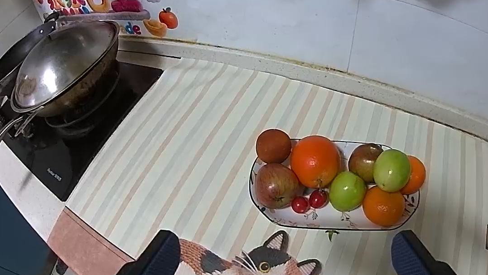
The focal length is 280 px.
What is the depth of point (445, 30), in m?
0.381
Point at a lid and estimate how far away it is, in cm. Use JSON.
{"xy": [56, 72], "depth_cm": 40.1}
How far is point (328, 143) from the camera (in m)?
0.410
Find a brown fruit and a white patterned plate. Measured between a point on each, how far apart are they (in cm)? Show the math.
Brown fruit: pixel (273, 145), depth ≈ 41.3 cm
White patterned plate: pixel (305, 221), depth ≈ 40.5 cm
Gap in the image plane ≈ 12.2 cm
Depth gap = 41.3 - 40.5 = 0.8 cm
Straight-line distance = √(gap in the image plane² + depth gap²) = √(12.2² + 0.8²) = 12.2 cm
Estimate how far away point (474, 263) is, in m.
0.360
